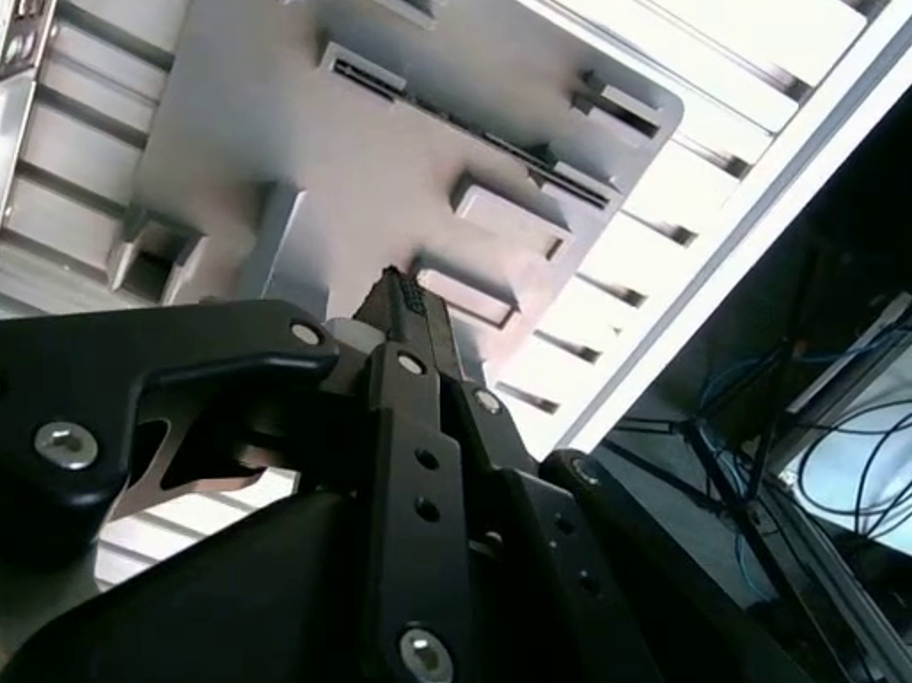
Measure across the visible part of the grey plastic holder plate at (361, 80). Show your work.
Actual span ~ 22.2 cm
Edges: (167, 92), (631, 186)
Apparent span = sqrt((631 - 167)**2 + (186 - 92)**2) = 473 px
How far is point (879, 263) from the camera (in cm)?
110.7
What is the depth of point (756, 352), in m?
1.312
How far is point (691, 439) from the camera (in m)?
1.302
